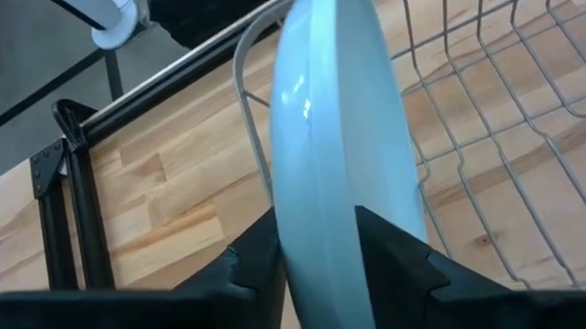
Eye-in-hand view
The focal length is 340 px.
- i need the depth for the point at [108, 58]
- Approximately 1.605 m
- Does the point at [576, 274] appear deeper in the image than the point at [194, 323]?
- Yep
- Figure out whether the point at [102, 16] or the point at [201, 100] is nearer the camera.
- The point at [201, 100]
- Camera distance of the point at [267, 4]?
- Approximately 0.366 m
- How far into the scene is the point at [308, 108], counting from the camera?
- Approximately 0.081 m
